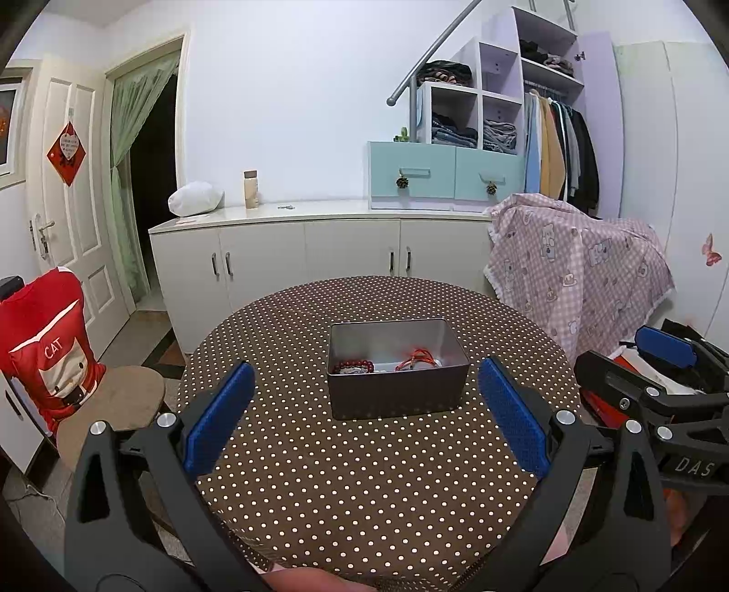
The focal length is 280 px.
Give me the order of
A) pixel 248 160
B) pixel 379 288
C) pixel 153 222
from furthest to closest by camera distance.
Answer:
pixel 153 222
pixel 248 160
pixel 379 288

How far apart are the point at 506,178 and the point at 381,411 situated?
1.207 m

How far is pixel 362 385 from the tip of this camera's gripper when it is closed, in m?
0.135

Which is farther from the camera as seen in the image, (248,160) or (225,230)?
(248,160)

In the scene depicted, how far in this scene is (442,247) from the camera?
1.125 m

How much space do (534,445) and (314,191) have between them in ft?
4.933

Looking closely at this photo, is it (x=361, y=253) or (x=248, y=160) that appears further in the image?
(x=248, y=160)

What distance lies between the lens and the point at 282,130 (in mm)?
1295

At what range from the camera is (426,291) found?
561 mm

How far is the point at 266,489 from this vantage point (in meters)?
0.184

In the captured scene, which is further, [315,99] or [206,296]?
[315,99]

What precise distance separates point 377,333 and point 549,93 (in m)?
1.723

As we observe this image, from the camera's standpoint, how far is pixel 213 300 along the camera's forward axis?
1.144 m

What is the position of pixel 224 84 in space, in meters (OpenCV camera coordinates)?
(-0.805, -1.115, 1.154)

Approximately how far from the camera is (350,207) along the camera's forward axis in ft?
3.868

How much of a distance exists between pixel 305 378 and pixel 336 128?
134.6cm

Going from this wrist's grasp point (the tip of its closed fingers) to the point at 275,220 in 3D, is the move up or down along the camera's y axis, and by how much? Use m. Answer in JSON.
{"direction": "up", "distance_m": 0.272}

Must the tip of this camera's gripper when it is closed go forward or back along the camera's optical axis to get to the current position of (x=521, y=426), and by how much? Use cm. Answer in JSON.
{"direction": "back", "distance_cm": 5.4}

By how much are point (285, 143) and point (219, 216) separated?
537 millimetres

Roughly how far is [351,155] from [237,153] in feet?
2.100

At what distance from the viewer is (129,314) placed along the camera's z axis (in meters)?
1.661

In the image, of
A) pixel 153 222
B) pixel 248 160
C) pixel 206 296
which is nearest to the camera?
pixel 206 296

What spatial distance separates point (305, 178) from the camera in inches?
55.27

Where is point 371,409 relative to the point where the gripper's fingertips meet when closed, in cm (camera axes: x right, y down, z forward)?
(0.6, 9.5, 13.4)

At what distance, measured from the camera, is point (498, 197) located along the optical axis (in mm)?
1142

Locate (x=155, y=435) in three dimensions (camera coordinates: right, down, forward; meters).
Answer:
(-0.062, 0.045, 0.056)

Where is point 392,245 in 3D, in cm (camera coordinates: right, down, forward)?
(10.4, -14.2, 111.0)
